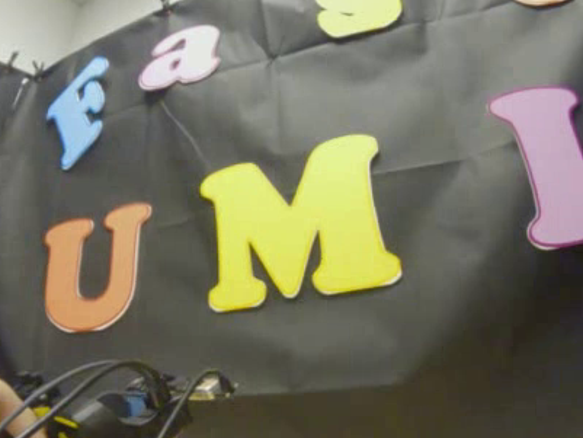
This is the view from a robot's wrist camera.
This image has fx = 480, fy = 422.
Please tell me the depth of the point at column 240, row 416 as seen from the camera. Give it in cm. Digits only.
72.8
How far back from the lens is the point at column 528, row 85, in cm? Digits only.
70.7
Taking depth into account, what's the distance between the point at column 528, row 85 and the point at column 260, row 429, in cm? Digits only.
81.9
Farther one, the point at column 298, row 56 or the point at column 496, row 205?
point at column 298, row 56
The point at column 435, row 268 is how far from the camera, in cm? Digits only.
68.6
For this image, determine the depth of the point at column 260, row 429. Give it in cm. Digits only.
70.9
